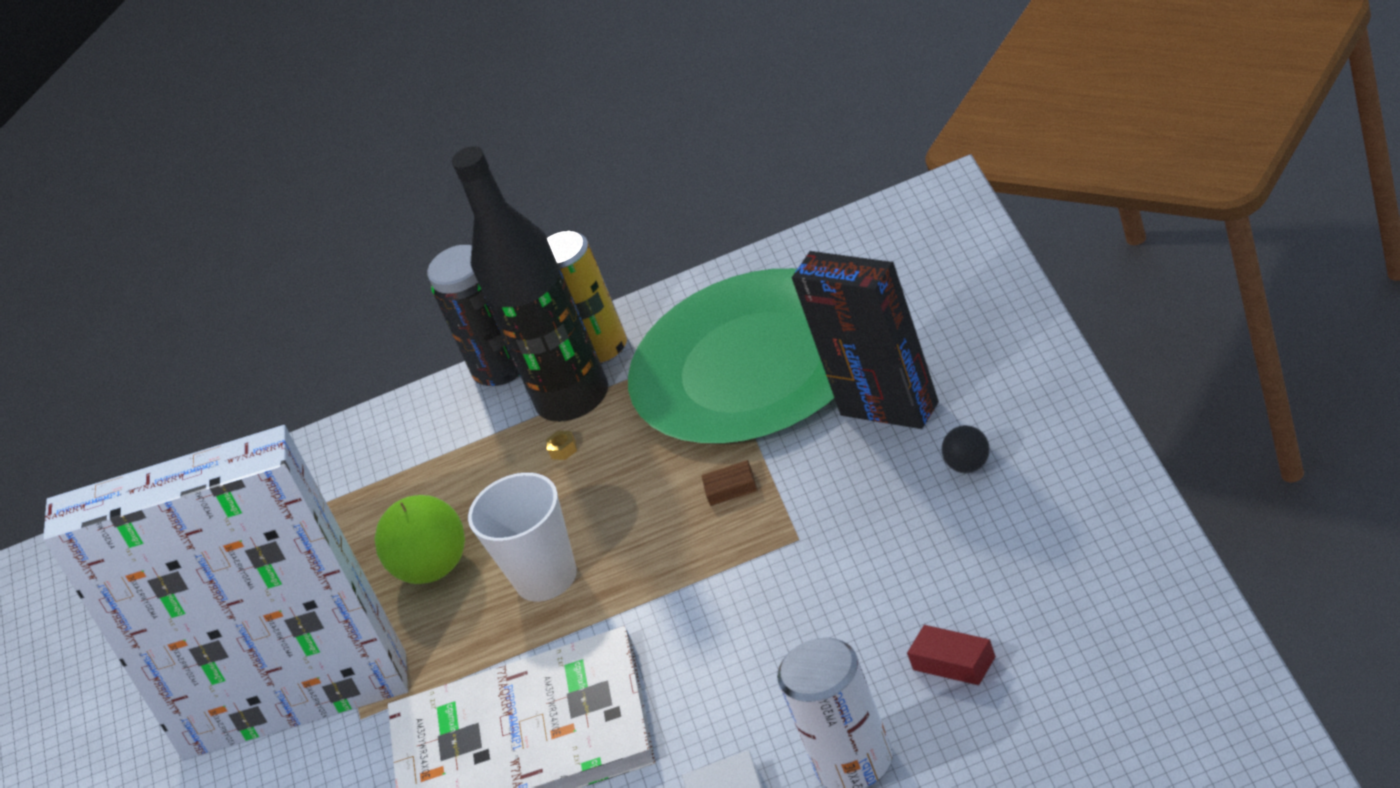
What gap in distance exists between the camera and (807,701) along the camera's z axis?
2257 mm

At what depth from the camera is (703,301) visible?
9.278ft

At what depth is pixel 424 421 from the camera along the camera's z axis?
2.839m

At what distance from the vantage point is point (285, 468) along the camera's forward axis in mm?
2382

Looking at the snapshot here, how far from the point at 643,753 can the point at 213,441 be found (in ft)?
6.572

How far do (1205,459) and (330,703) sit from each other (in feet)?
4.846

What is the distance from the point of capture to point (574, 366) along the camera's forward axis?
8.987 ft

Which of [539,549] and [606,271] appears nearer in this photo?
[539,549]

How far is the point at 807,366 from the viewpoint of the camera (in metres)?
2.725

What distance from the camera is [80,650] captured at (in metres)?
2.738

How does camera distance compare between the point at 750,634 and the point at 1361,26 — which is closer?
the point at 750,634

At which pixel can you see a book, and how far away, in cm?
(528, 722), 246.9 cm

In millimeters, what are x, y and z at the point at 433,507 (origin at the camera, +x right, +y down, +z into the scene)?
(-243, 104, 2631)

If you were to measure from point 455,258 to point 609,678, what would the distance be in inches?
19.93

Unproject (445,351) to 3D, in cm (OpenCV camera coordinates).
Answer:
(-37.8, -6.3, 427.7)

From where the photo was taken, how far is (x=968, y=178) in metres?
2.870

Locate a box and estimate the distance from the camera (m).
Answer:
(866, 338), 2.566 m

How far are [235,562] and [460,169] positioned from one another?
42.1cm

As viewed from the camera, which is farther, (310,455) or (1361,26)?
(1361,26)
